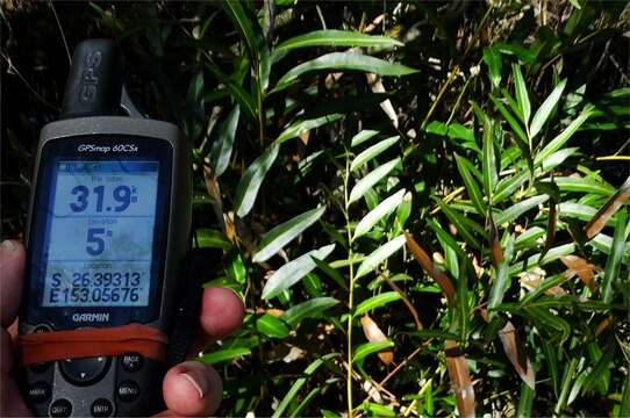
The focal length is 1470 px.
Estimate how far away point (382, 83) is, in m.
0.722
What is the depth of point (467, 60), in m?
0.726
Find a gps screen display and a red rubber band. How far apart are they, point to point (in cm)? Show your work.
Gps screen display: pixel (100, 233), depth: about 57.6 cm
Red rubber band: pixel (92, 344), depth: about 55.2 cm
Offset across the image: about 4.1 cm
Depth offset = 57.6 - 55.2 = 2.4 cm
Straight-line distance = sqrt(offset across the image^2 + depth offset^2) = sqrt(4.1^2 + 2.4^2) = 4.8 cm
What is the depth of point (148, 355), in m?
0.550
